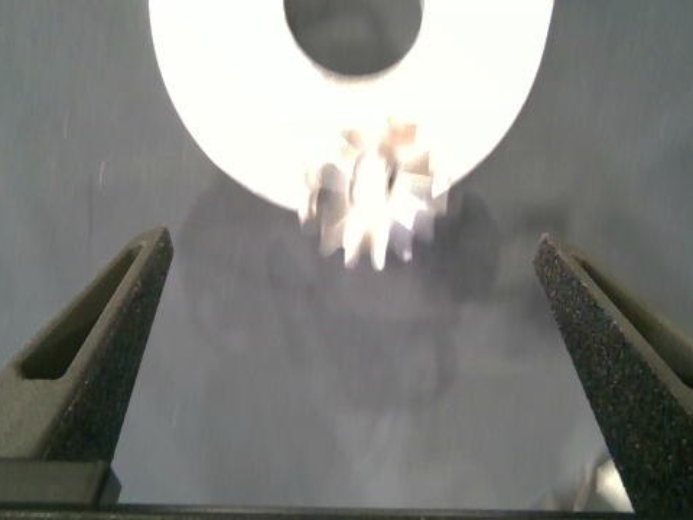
The depth of the surface at <158, 252> is 10.9 centimeters.
In camera coordinates, the surface at <272, 166> has a depth of 17.5 centimeters.
The nearer to the camera, of the surface at <666, 296> and the surface at <172, 213>, is the surface at <172, 213>.
